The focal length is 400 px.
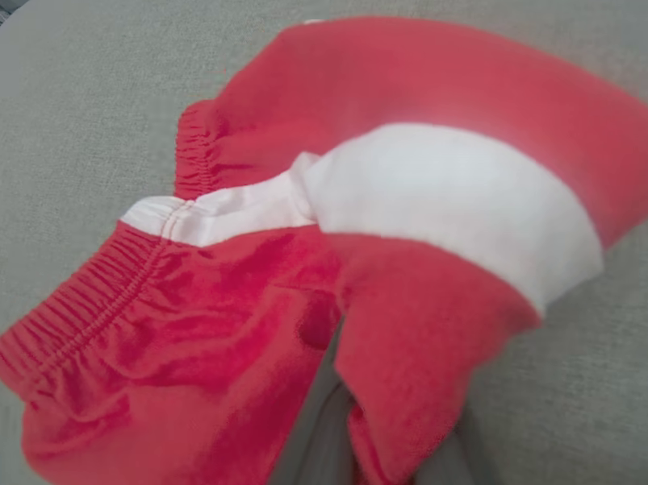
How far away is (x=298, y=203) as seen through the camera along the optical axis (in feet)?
0.492

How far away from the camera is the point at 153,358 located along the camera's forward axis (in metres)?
0.155

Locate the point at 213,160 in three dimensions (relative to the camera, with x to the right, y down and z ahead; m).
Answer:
(-0.047, -0.035, 0.176)

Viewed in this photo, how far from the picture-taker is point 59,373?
0.165 metres

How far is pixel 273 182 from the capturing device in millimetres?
161

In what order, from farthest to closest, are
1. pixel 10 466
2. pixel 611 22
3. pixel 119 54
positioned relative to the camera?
pixel 119 54
pixel 10 466
pixel 611 22

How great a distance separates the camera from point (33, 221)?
26.8 centimetres

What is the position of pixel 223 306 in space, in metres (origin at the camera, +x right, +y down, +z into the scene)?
(-0.037, 0.024, 0.155)

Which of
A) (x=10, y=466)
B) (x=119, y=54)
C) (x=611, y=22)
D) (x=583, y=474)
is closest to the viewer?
(x=583, y=474)

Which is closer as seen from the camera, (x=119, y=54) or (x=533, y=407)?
(x=533, y=407)

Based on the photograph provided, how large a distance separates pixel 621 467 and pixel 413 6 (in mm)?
197

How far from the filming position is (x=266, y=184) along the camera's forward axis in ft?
0.532

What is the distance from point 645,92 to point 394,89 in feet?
0.280

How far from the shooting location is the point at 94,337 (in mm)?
169

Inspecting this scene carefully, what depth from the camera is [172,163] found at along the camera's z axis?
216 millimetres

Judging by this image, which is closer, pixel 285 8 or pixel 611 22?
pixel 611 22

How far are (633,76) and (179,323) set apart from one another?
0.187 meters

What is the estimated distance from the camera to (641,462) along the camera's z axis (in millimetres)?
91

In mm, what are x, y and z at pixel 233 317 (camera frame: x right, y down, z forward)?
(-32, 27, 150)

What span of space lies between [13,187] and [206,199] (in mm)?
213

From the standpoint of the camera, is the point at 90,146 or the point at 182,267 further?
the point at 90,146

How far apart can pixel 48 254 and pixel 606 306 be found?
0.275 m

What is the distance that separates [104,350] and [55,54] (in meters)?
0.317
